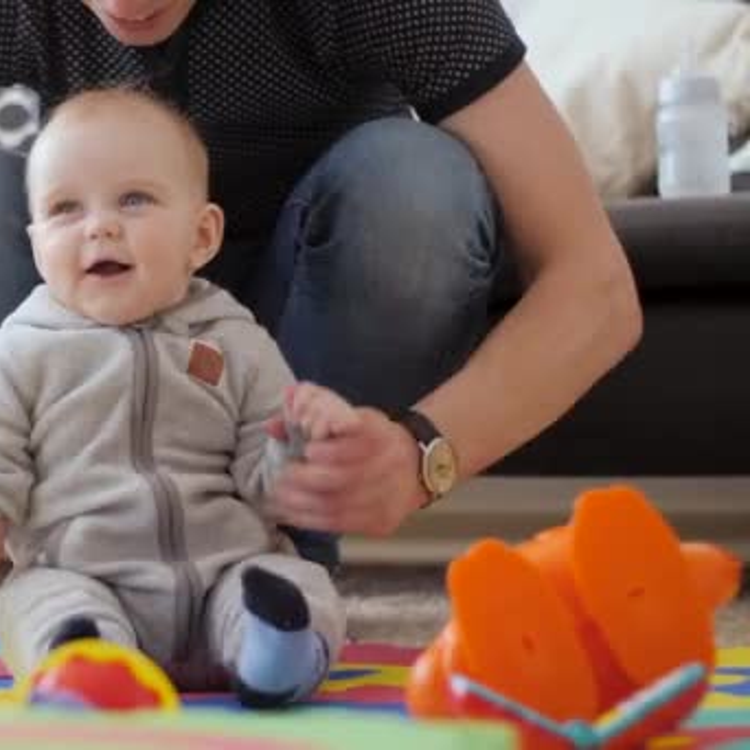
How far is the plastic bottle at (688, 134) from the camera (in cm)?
287.8
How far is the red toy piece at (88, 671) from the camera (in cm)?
169.2
